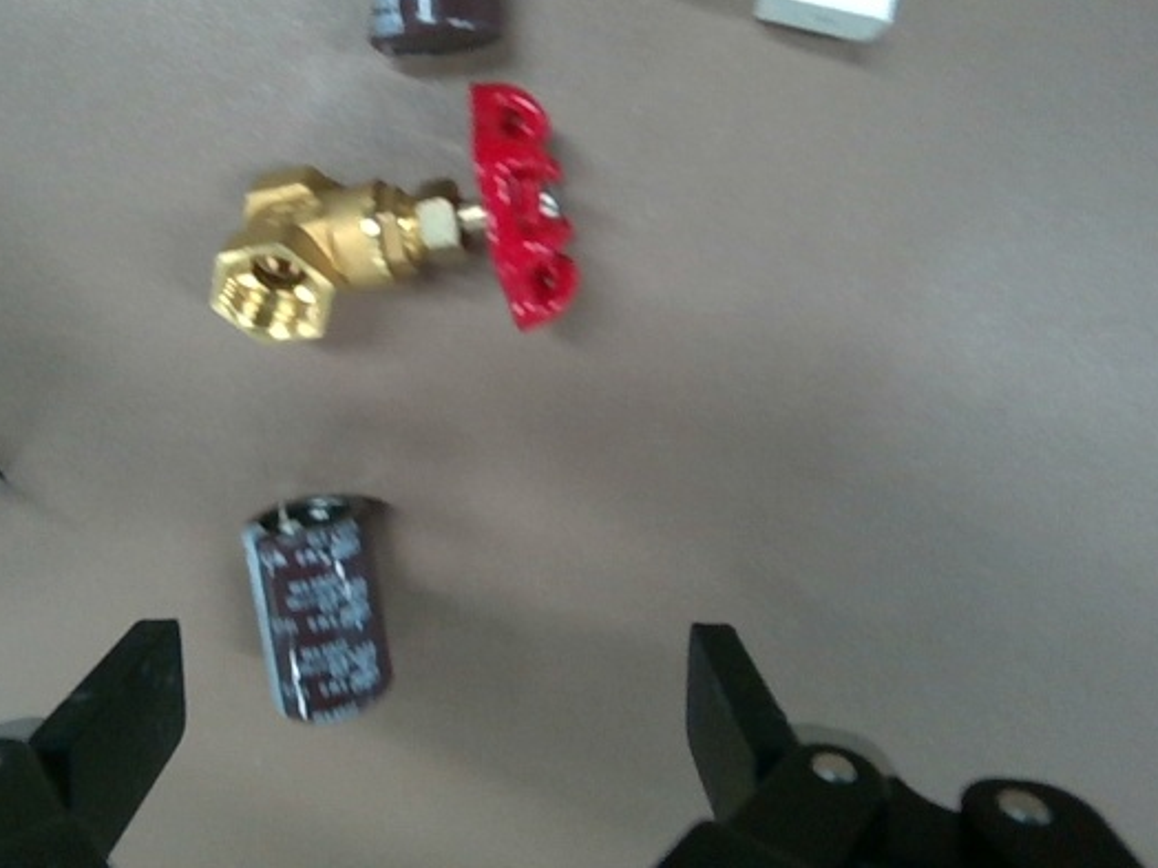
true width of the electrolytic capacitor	29 millimetres.
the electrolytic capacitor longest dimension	52 millimetres.
